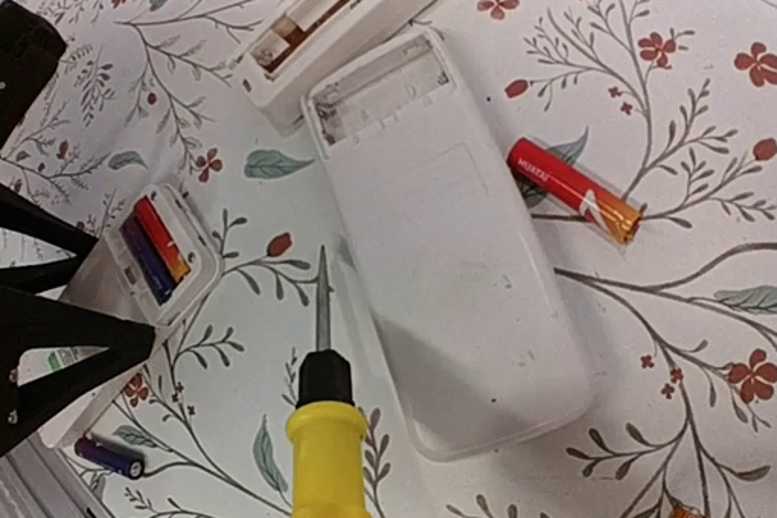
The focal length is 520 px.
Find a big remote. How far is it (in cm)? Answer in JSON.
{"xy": [462, 265], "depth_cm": 13.8}
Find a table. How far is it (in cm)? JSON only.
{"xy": [706, 113], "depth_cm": 12.2}
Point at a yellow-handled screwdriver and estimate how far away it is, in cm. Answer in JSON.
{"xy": [328, 479], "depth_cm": 9.9}
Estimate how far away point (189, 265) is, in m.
0.202
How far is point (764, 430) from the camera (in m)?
0.106
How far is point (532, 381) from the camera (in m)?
0.126
